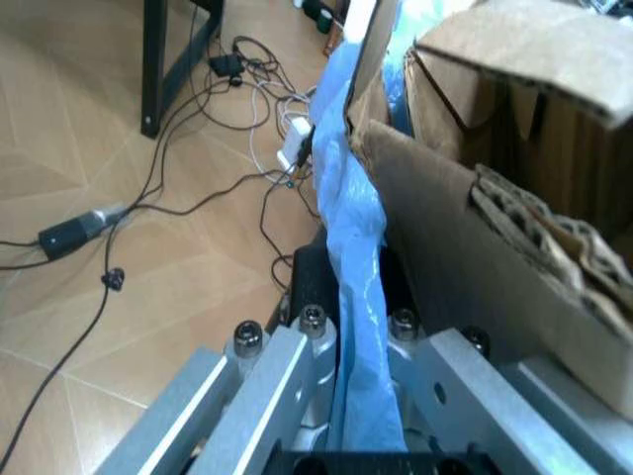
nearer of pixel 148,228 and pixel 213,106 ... pixel 148,228
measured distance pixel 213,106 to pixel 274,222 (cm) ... 49.6
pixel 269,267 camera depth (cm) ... 106.9
